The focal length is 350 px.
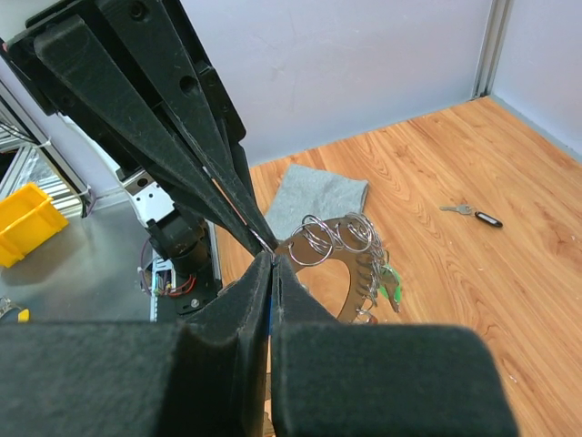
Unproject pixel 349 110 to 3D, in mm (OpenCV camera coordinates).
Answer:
(150, -258, 866)

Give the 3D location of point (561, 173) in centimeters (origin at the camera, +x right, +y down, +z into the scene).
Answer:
(51.4, -8.0, 65.8)

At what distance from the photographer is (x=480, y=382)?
30 millimetres

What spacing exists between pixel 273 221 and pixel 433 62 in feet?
1.797

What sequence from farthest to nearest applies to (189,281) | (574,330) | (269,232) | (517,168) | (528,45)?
1. (528,45)
2. (517,168)
3. (189,281)
4. (574,330)
5. (269,232)

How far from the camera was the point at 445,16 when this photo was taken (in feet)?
2.496

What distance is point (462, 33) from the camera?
796mm

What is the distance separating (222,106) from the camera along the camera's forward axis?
19.5 centimetres

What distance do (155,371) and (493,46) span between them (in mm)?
1009

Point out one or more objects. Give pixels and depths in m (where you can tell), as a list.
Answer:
- green tag (397,294)
- black tag (490,220): 0.606 m
- keyring (350,259)

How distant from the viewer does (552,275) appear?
0.529m

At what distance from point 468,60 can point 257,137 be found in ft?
1.782

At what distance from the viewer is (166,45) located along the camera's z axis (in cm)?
14.4

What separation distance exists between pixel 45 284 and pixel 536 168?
99.3 cm

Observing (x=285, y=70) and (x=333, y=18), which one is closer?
(x=333, y=18)

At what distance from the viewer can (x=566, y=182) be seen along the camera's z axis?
0.643m

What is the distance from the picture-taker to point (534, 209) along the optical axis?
615 millimetres

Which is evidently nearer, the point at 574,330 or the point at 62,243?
the point at 574,330
